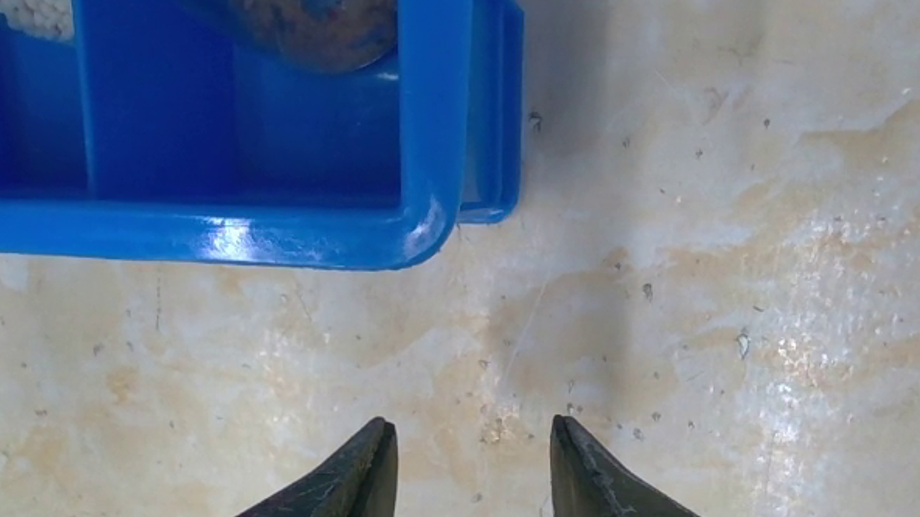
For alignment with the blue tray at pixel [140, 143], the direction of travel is left.
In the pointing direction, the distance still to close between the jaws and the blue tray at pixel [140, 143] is 5.8 cm.
